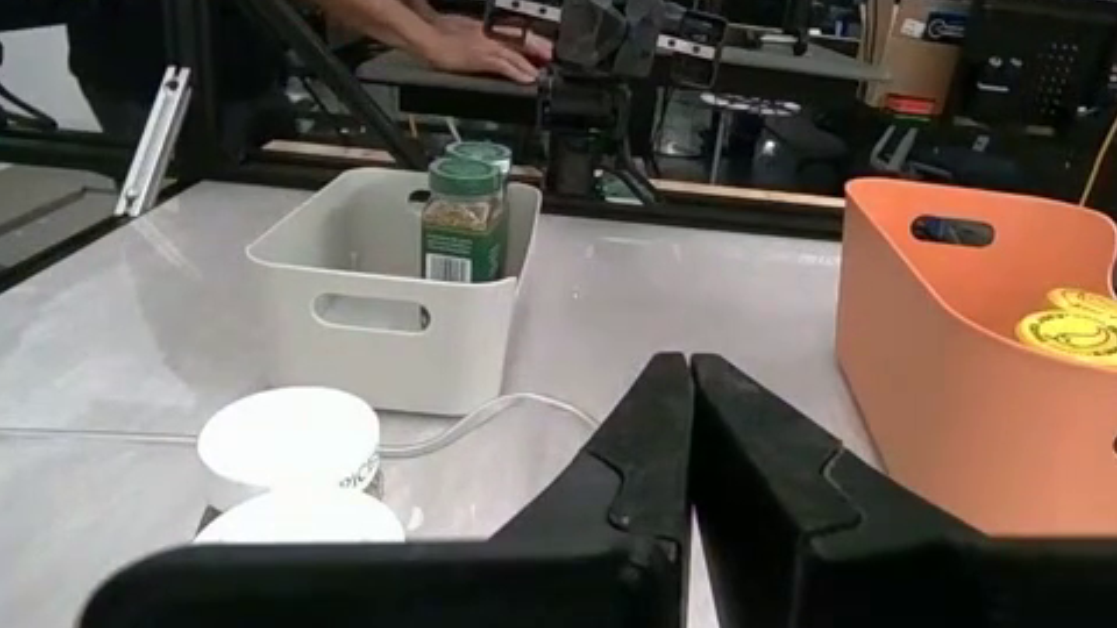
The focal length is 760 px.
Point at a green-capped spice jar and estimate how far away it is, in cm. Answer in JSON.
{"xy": [461, 210], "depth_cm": 46.0}
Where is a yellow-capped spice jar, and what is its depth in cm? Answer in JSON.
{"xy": [1062, 333], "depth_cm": 32.8}
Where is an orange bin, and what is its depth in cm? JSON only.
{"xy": [994, 417], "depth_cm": 30.8}
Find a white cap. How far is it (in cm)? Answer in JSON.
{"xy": [292, 438], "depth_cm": 19.6}
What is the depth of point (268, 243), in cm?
40.2
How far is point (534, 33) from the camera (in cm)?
56.6
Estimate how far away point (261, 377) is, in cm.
42.9
